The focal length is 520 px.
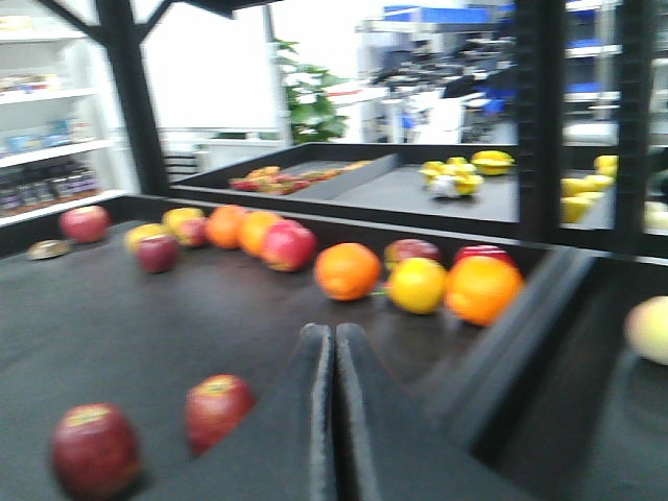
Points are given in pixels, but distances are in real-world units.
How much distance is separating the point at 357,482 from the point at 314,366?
30 mm

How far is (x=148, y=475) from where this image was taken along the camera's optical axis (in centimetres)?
50.2

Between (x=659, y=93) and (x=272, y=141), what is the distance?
1498 mm

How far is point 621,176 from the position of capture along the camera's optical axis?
72.3cm

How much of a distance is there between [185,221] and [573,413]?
863 millimetres

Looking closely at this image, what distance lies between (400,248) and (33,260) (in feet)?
2.714

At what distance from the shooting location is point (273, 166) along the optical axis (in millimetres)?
1868

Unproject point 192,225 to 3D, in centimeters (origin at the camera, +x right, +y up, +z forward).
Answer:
(-30.1, 1.9, 113.0)

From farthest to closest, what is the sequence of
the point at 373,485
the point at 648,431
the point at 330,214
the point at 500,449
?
the point at 330,214, the point at 648,431, the point at 500,449, the point at 373,485

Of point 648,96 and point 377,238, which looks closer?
point 648,96

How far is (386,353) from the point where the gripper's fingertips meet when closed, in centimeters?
56.8

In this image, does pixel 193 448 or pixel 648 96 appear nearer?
pixel 193 448

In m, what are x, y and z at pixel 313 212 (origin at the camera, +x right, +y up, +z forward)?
(-0.039, 0.051, 1.180)

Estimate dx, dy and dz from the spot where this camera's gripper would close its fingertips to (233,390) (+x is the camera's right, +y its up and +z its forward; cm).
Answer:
(-9.1, -11.6, 36.6)

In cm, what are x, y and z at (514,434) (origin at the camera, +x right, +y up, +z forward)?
(17.0, -18.5, 48.3)

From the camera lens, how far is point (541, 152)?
77.9 cm

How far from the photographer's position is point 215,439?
1.540ft

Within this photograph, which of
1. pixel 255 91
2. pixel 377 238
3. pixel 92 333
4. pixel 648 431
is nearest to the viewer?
pixel 648 431

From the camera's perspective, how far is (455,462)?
6.7 centimetres

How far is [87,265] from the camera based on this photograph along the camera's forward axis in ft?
3.594

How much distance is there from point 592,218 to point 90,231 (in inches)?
41.82

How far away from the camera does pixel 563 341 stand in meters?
0.608

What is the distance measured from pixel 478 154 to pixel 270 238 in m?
0.838

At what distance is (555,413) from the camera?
0.525 m

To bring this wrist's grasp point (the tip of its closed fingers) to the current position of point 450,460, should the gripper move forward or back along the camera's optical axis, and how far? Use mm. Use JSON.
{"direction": "back", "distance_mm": 53}

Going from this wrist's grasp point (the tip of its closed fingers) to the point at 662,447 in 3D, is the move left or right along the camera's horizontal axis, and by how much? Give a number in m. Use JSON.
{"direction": "right", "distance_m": 0.304}
